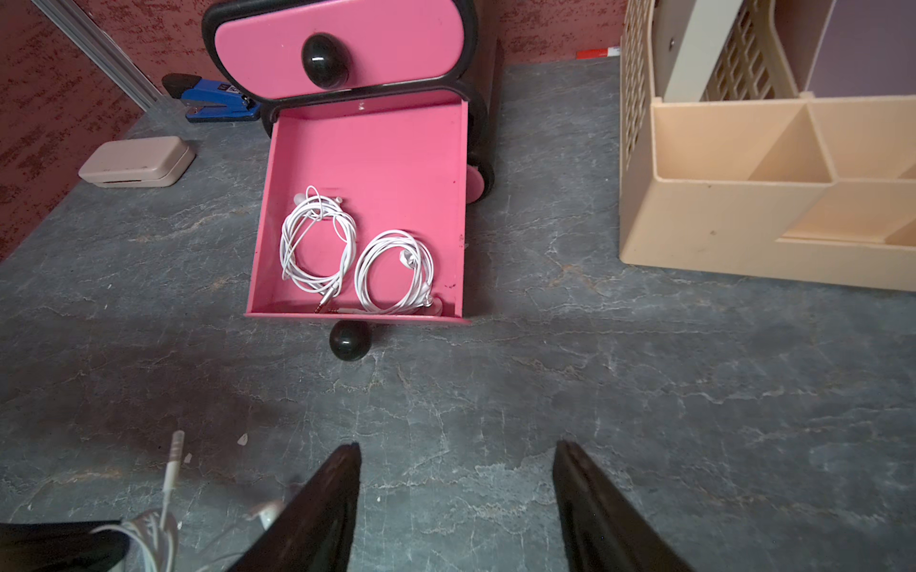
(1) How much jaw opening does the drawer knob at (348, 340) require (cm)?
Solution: Approximately 3.0 cm
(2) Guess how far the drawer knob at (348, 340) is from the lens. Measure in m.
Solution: Approximately 0.229 m
